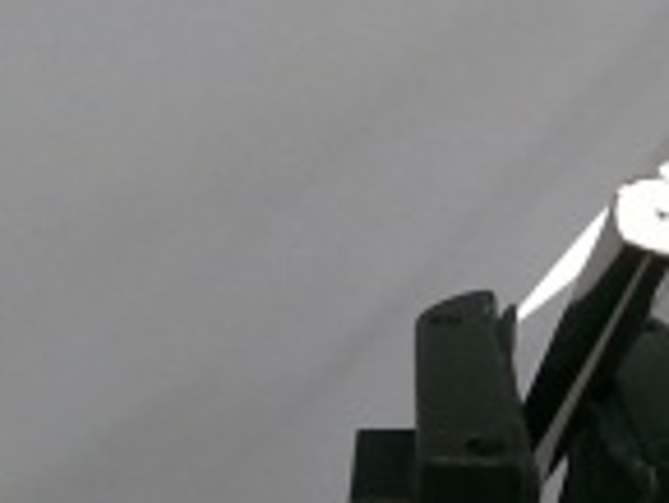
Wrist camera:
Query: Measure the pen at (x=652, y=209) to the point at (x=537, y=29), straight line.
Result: 14.0 centimeters
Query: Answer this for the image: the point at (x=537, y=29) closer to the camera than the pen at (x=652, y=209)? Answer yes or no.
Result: no
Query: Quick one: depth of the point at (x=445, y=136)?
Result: 20.0 centimeters
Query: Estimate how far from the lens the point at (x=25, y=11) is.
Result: 23.1 centimeters
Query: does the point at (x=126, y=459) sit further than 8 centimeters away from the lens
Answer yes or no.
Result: yes
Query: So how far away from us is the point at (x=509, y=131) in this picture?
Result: 19.9 centimeters
